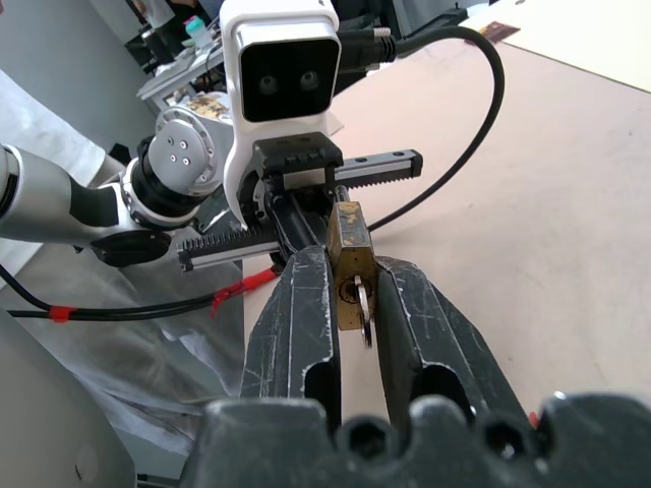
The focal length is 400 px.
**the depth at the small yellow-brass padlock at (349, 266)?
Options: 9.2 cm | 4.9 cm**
9.2 cm

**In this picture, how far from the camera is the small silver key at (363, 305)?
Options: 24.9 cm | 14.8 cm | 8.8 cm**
8.8 cm

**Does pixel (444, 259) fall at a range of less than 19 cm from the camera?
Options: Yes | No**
No

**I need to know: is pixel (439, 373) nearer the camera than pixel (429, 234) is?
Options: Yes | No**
Yes

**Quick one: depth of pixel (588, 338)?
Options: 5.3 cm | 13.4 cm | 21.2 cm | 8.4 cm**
21.2 cm

